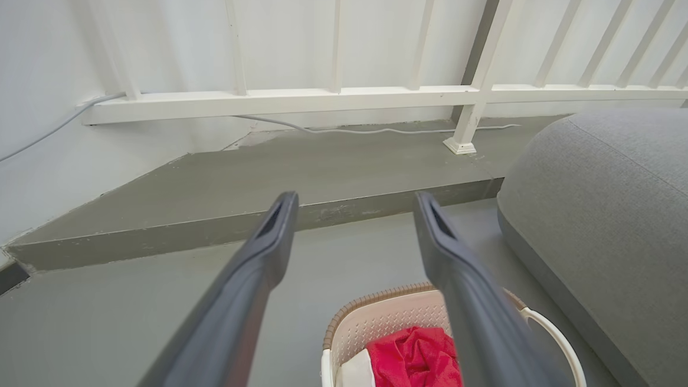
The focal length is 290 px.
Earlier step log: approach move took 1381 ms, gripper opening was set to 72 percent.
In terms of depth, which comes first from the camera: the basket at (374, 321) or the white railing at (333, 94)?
The basket
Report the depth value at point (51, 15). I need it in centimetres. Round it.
About 39 cm
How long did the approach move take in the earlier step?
1381 ms
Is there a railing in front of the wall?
Yes, a railing runs along in front of the wall.
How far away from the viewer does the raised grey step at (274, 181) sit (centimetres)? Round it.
About 66 cm
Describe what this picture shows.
Two gripper fingers reach over a pale basket holding red fabric on a grey floor, with a raised grey ledge, a white railing and a grey upholstered object around it.
